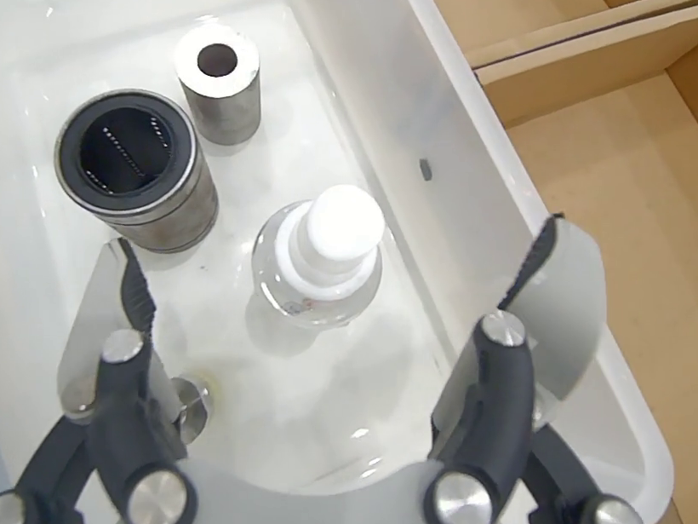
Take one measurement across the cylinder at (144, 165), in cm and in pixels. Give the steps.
Physical size ~ 5.0 cm
Edge pixels: (106, 221), (182, 110)
Size in the image = sqrt((182 - 106)**2 + (221 - 110)**2) = 135 px
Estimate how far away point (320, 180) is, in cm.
23.0
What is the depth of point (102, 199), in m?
0.145
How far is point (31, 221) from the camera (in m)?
0.205
